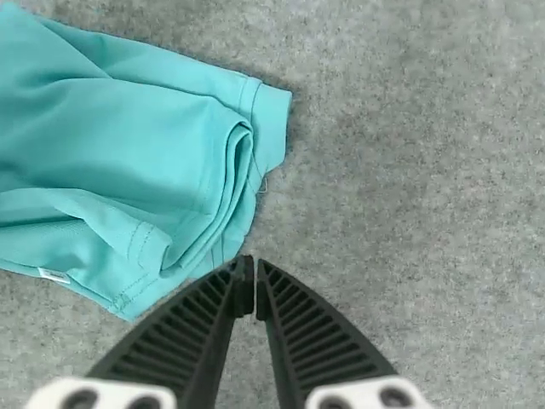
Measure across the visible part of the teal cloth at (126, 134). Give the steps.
True size ≈ 15.1 cm
Edge pixels: (79, 292), (153, 46)
Size in the image = sqrt((153 - 79)^2 + (292 - 46)^2) = 257 px
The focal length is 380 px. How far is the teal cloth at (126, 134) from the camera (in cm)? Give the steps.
Distance = focal length * true size / size in the image = 380 * 15.1 / 257 = 22.3 cm
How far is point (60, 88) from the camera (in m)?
0.201
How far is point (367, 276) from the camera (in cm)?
26.6
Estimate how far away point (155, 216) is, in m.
0.222
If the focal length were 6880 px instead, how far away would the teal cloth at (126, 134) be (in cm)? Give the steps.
Distance = focal length * true size / size in the image = 6880 * 15.1 / 257 = 404.2 cm
